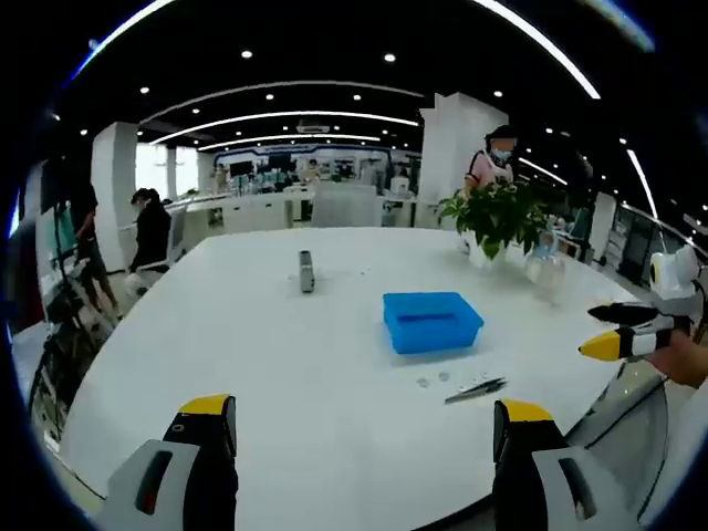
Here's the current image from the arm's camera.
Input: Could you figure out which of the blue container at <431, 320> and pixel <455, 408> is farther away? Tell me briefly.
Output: The blue container at <431, 320> is the more distant one.
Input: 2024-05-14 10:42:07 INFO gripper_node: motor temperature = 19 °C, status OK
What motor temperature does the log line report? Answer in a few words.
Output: 19 °C
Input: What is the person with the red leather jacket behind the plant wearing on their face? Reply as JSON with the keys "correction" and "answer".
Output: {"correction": "The person behind the plant is wearing a pink top, not a red leather jacket.", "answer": "a face mask"}
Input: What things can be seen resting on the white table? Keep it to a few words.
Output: Blue box, tweezers, small grey object, leafy plant, clear bottle, small clear pieces
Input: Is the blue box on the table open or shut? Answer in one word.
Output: Open
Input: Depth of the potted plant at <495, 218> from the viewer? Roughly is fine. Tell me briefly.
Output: Roughly 60 centimeters from the viewpoint.
